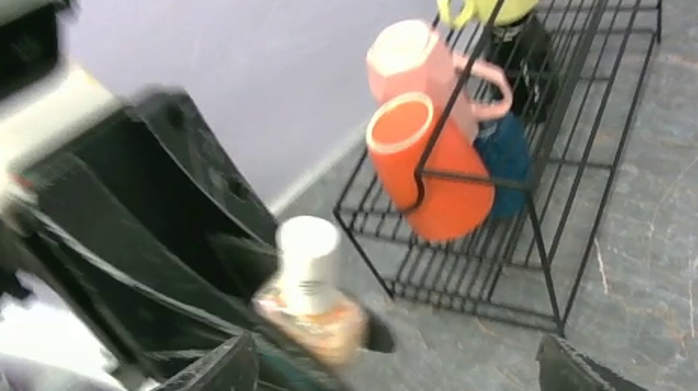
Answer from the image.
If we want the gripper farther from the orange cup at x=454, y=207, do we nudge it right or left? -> left
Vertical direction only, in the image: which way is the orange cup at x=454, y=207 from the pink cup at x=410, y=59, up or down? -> down
